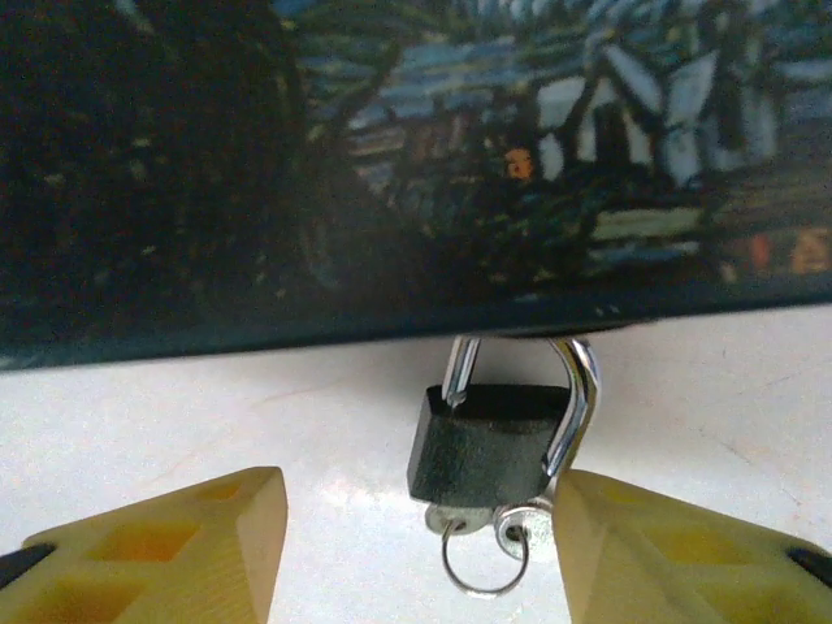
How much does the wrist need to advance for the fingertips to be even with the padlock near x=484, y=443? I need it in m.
0.010
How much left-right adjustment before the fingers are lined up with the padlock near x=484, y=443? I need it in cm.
right 1.3
